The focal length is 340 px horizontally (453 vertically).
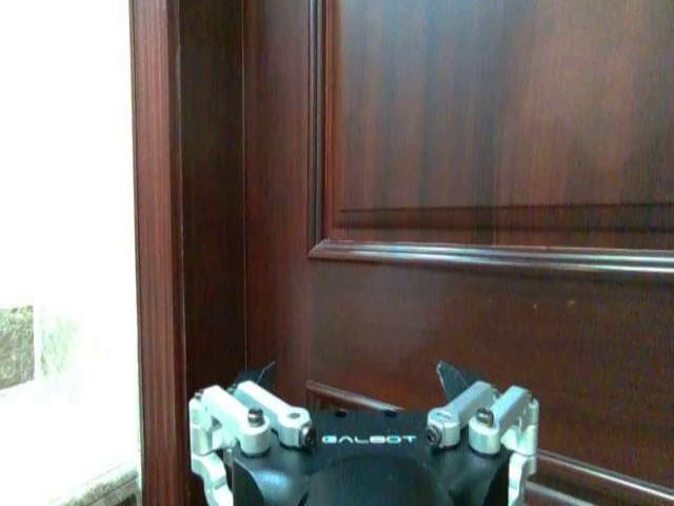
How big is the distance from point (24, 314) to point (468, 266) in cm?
77.1

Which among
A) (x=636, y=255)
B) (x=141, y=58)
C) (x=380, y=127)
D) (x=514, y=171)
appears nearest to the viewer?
(x=636, y=255)

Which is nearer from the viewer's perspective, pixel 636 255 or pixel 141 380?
pixel 636 255

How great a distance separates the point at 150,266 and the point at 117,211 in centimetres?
12.5

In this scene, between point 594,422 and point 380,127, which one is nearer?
point 594,422

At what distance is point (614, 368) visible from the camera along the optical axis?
0.913 ft

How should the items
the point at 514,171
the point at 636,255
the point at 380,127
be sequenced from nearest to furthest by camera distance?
the point at 636,255, the point at 514,171, the point at 380,127

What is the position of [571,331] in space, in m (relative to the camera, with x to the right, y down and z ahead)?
(0.197, 0.048, 0.293)

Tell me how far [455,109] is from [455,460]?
0.278 metres

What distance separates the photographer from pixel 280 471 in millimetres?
119

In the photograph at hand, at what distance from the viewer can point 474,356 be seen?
336mm

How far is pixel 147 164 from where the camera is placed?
0.426 meters

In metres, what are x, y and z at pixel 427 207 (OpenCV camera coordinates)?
(0.089, -0.038, 0.357)

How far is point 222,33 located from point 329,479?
0.474 meters

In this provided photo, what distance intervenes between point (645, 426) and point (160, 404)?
0.493 metres

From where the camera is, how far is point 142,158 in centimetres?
42.9

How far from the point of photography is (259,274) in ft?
1.576

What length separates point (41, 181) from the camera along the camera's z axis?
0.645 metres

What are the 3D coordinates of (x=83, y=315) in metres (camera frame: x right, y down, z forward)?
(-0.409, 0.071, 0.544)

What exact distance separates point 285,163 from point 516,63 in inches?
10.79

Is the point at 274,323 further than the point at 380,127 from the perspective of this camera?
Yes

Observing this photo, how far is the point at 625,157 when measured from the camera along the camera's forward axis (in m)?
0.272

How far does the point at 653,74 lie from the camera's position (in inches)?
10.35
